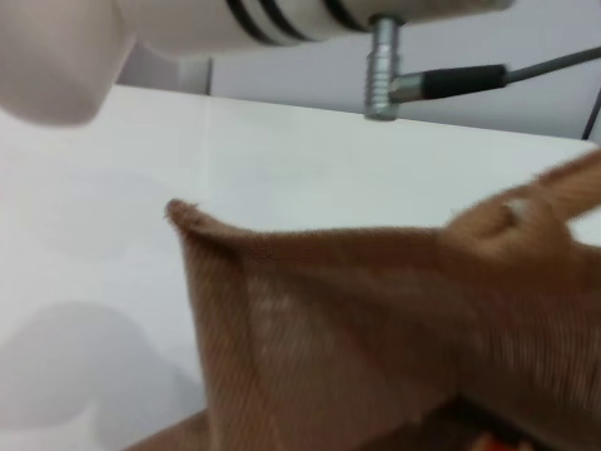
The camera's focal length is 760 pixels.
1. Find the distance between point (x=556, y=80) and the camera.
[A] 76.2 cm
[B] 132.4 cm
A
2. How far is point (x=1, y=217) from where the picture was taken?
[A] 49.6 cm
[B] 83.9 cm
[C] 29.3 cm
A
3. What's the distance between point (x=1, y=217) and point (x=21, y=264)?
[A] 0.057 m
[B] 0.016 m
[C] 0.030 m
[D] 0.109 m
A
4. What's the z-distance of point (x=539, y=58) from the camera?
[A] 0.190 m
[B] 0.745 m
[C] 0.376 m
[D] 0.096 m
B
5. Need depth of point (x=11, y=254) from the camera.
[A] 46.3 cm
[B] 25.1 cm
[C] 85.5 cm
A
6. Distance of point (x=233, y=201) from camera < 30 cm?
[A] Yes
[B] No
B
